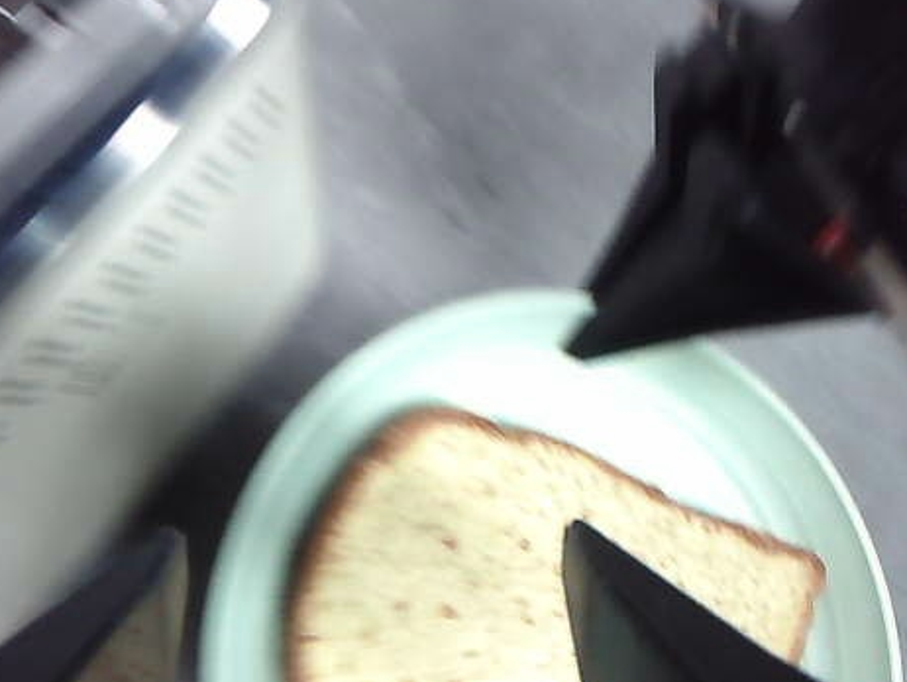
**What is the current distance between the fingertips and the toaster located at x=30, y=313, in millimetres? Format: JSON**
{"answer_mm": 129}

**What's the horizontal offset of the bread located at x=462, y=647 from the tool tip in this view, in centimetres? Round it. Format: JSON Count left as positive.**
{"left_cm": -2}

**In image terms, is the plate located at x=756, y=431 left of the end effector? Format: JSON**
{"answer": false}

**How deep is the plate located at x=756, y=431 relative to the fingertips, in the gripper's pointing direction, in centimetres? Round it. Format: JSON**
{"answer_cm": 14}

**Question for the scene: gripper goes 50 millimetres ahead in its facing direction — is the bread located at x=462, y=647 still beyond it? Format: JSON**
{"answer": true}

